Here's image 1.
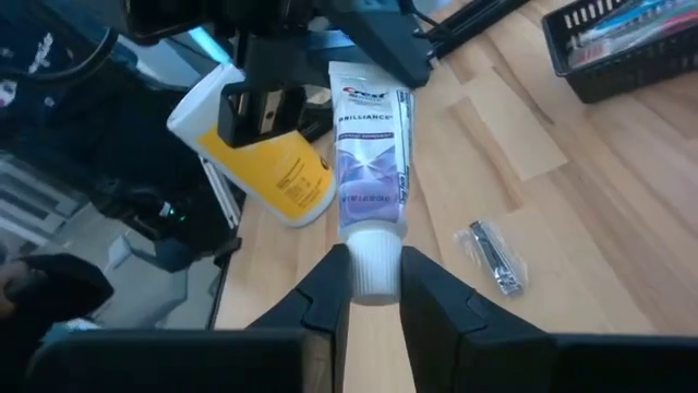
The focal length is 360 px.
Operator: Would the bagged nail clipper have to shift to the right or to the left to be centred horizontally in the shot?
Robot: left
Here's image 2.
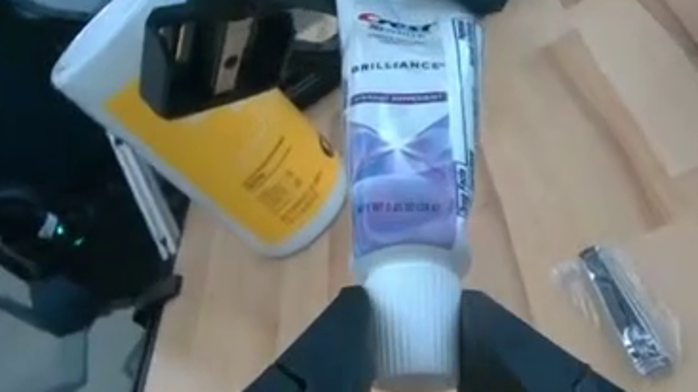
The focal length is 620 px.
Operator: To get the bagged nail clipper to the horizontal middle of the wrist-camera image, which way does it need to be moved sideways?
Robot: left
